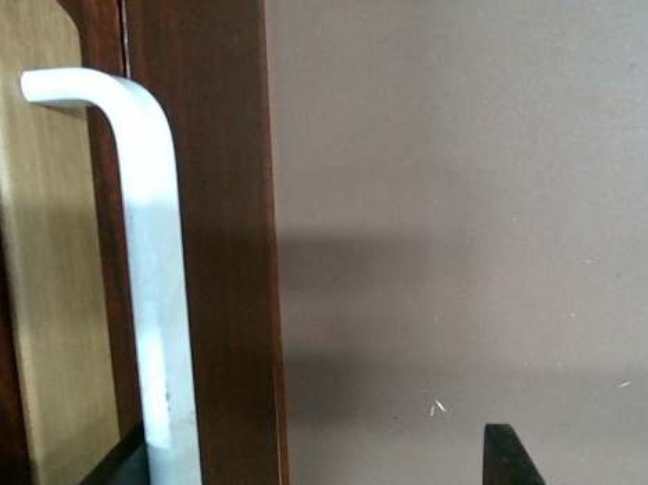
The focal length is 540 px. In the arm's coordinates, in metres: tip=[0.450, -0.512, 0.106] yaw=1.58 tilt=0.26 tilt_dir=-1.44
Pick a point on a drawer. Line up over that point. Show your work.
Drawer: pixel (43, 259)
Spot straight below the gripper: (397, 343)
Offset right in the image ≈ -0.060 m
Offset up in the image ≈ 0.065 m
Image right, in the arm's axes = (cos(yaw), sin(yaw)) = (cos(1.58), sin(1.58)) = (-0.009, 1.000)
Image up, in the arm's axes = (-sin(yaw), cos(yaw)) = (-1.000, -0.009)
Move = offset right * image right + offset up * image up = -0.060 * (-0.009, 1.000) + 0.065 * (-1.000, -0.009) = (-0.064, -0.061) m
Target = tip + move = (0.450, -0.512) + (-0.064, -0.061) = (0.386, -0.573) m
Distance to move = sqrt((-0.064)^2 + (-0.061)^2) = 0.088 m
Lined up to begin with (within 0.02 m)? 0.088 >= 0.02, so no
